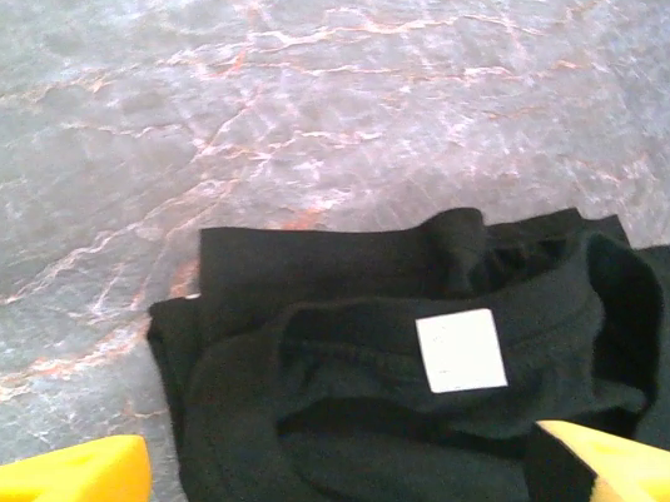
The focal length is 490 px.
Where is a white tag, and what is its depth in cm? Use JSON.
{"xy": [458, 344], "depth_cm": 17.6}
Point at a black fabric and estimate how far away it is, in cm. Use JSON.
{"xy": [323, 455], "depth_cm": 16.4}
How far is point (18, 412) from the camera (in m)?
0.169
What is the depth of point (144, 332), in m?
0.192
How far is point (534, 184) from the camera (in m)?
0.296
